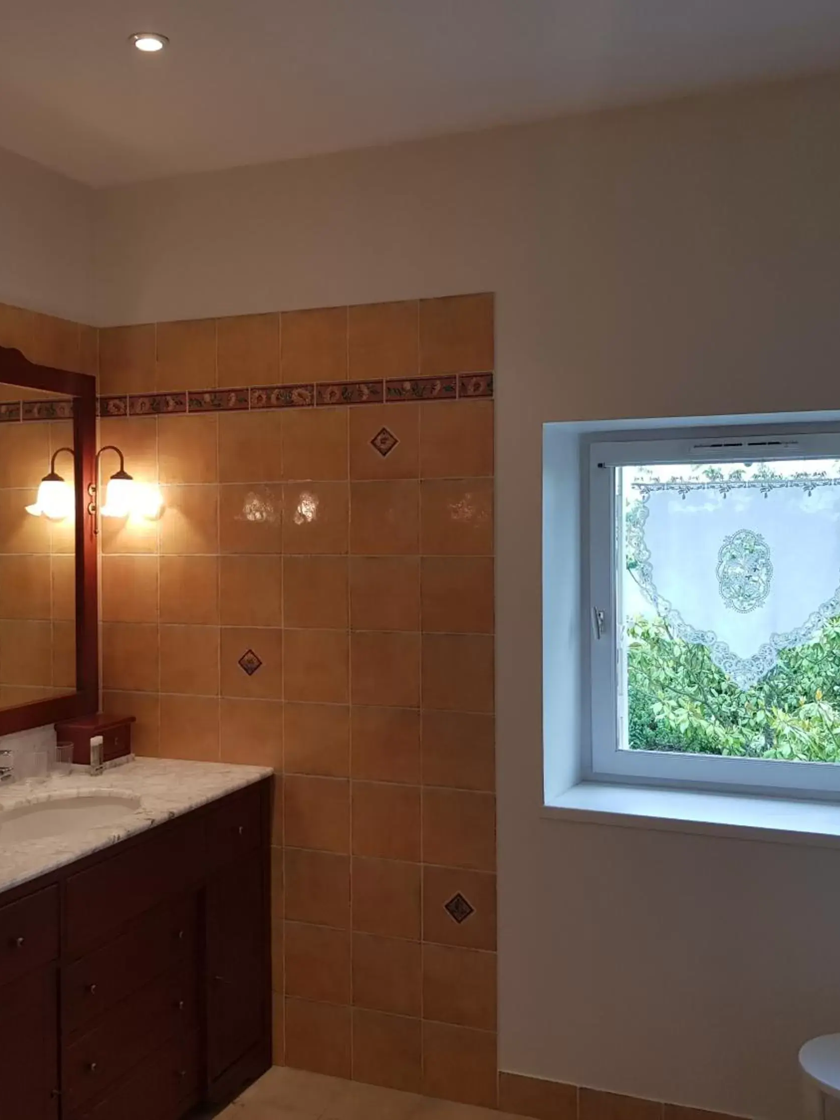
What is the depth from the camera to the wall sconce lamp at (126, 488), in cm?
325.8
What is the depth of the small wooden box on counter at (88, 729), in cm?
312.9
